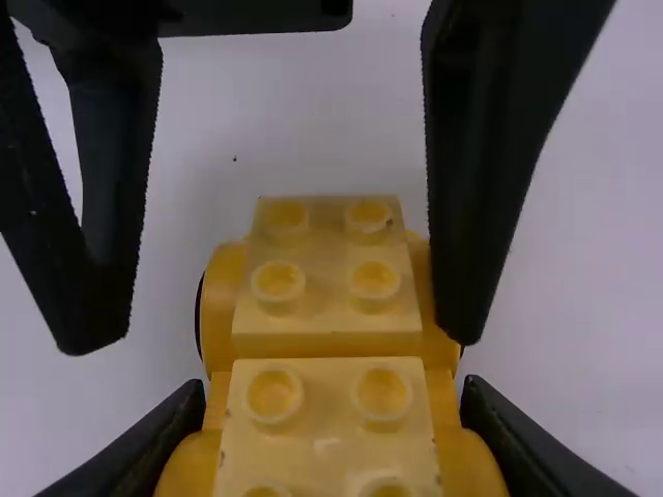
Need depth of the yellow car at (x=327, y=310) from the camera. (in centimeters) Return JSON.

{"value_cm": 7.2}

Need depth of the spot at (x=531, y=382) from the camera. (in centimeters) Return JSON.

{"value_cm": 10.4}

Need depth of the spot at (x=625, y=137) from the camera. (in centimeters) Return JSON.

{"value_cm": 16.8}

